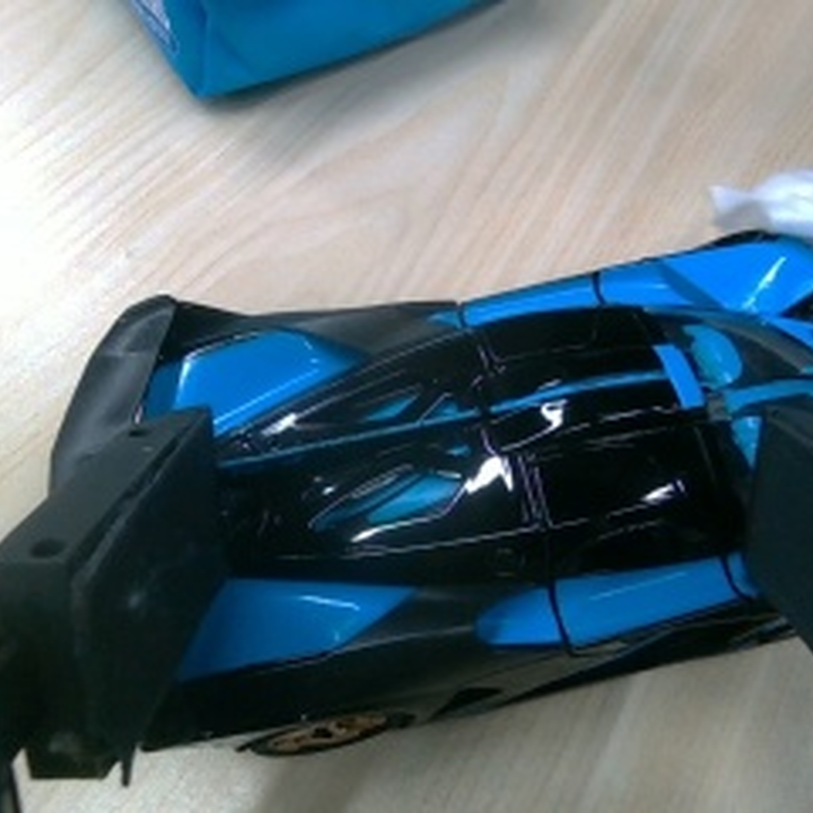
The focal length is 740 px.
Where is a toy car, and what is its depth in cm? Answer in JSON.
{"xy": [489, 448], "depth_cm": 9.3}
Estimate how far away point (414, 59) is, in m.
0.21
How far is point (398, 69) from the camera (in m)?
0.21
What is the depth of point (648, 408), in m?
0.10
